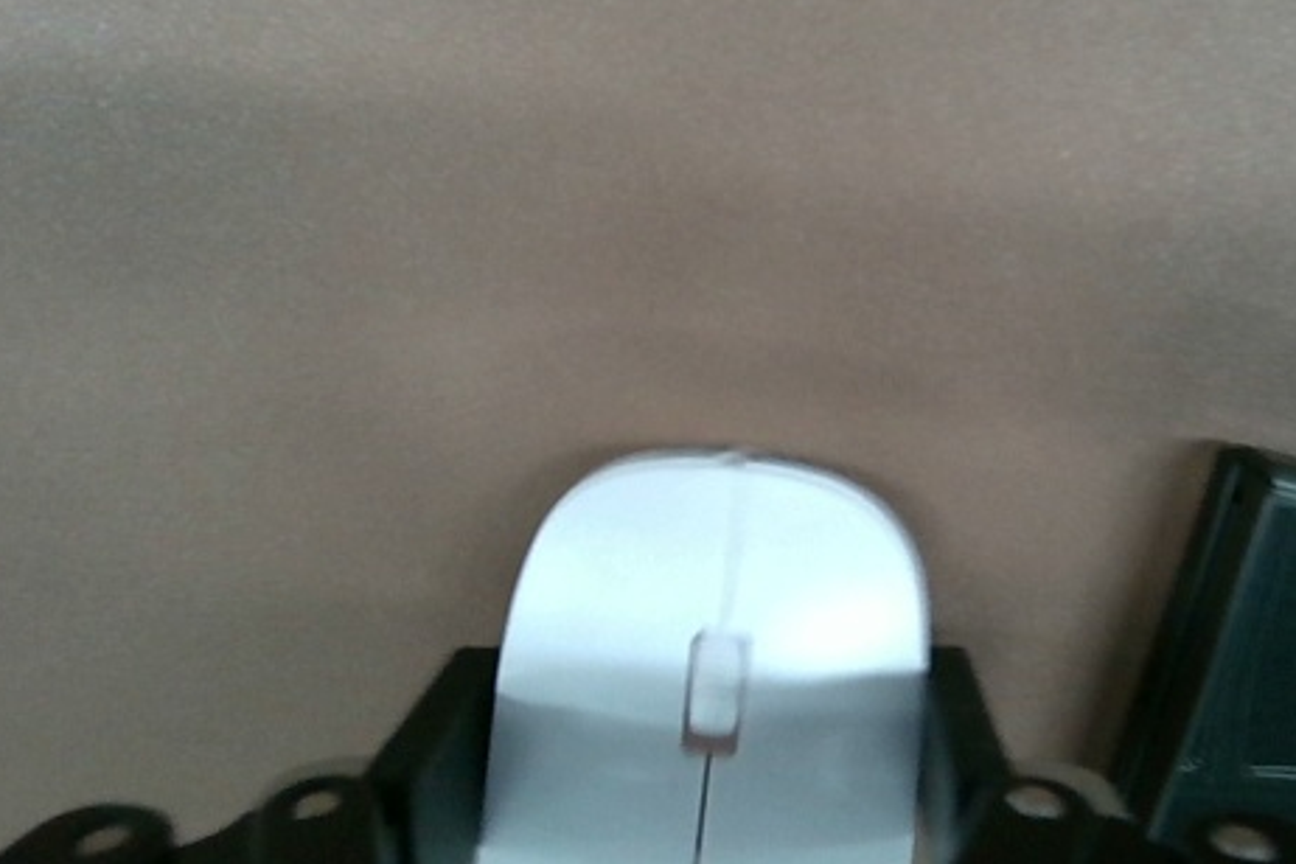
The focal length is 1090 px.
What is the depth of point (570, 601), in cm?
13.3
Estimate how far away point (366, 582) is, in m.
0.145
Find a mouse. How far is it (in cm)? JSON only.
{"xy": [716, 646], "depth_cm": 13.2}
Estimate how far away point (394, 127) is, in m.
0.135
